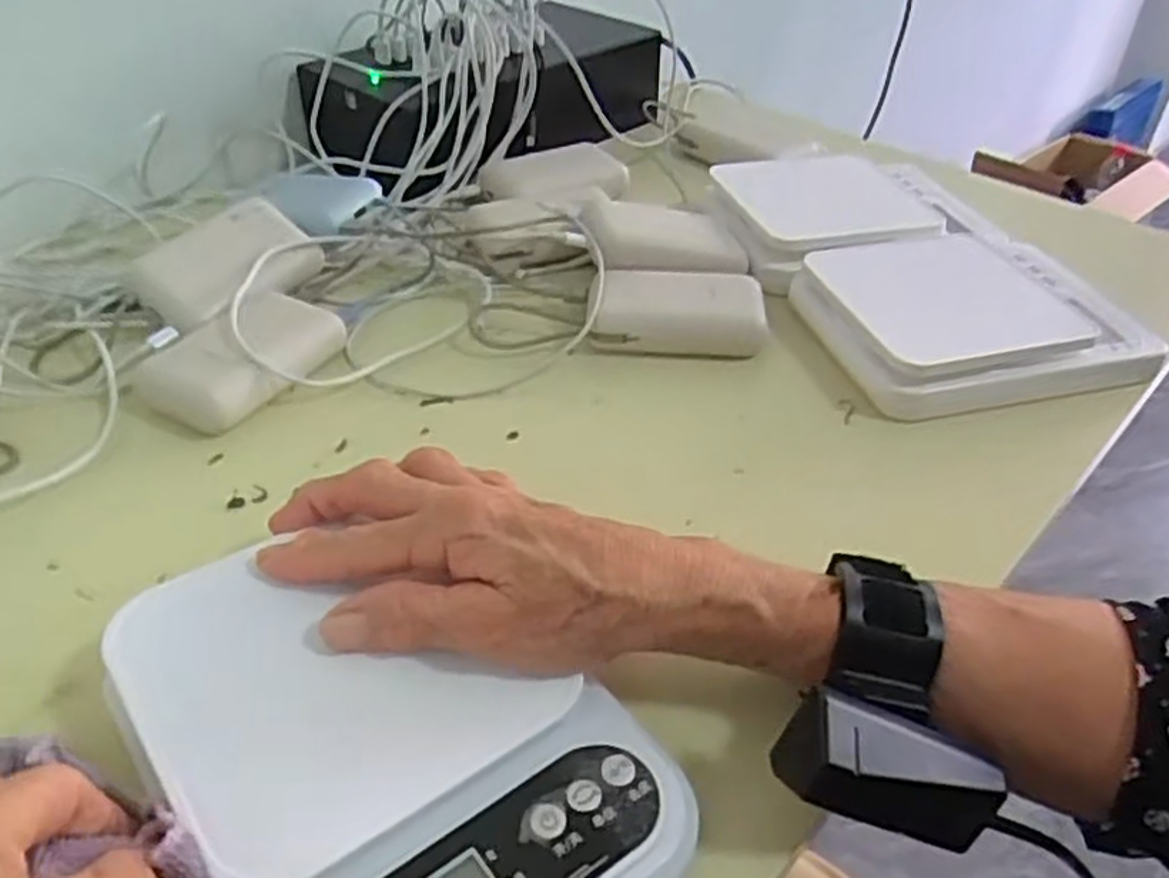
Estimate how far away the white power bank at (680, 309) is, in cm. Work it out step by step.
Opposite edges: (597, 311), (767, 320)
Real span: about 10.1 cm
Span in pixels = sqrt((767 - 597)^2 + (320 - 311)^2) = 170 px
Focal length: about 910 px
Distance = focal length * real span / span in pixels = 910 * 10.1 / 170 = 54.1 cm
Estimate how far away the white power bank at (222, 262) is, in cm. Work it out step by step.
Opposite edges: (149, 307), (297, 226)
Real span: about 10.0 cm
Span in pixels = sqrt((297 - 149)^2 + (307 - 226)^2) = 169 px
Distance = focal length * real span / span in pixels = 910 * 10.0 / 169 = 53.8 cm
